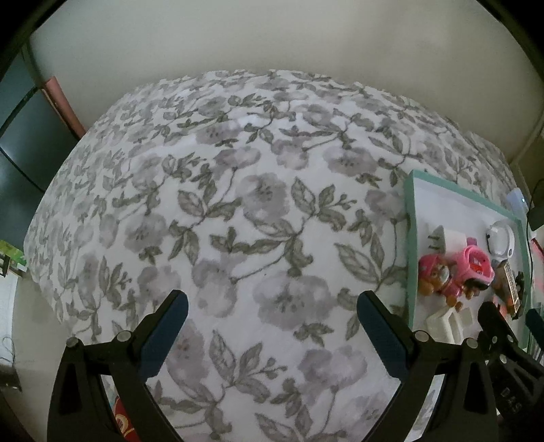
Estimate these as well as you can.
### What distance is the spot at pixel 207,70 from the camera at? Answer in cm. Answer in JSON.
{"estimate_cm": 47.3}

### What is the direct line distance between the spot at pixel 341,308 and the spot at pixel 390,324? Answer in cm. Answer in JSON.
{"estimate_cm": 12.4}

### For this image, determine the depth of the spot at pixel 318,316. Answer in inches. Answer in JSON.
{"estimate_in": 7.6}

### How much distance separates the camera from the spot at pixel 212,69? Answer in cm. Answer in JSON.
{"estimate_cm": 46.7}

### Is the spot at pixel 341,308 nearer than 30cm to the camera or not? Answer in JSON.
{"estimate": true}

